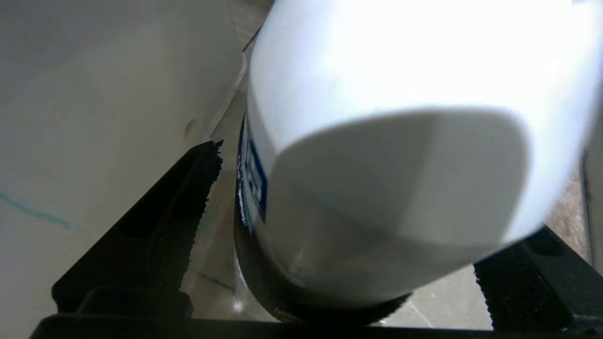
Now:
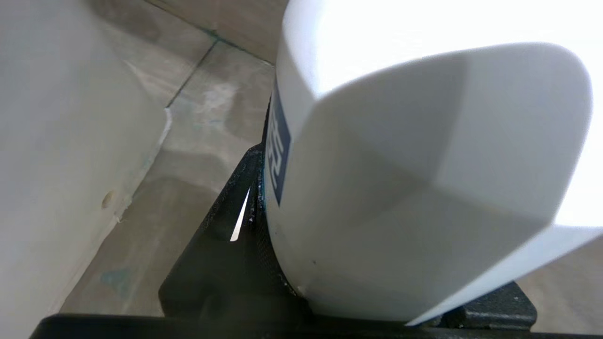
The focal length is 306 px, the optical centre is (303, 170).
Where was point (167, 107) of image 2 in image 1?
[243, 52]
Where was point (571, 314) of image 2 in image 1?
out of view
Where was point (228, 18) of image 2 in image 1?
out of view
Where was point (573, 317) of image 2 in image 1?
out of view
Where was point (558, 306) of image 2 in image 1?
out of view
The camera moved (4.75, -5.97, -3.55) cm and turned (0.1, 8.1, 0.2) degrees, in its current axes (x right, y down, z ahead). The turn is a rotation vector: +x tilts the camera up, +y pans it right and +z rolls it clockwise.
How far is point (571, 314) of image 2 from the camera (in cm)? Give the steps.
In image 1: out of view, so can't triangulate
Depth by eye ≈ 39.1 cm
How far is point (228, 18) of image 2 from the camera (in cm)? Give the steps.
In image 1: out of view, so can't triangulate
Depth by eye ≈ 39.2 cm
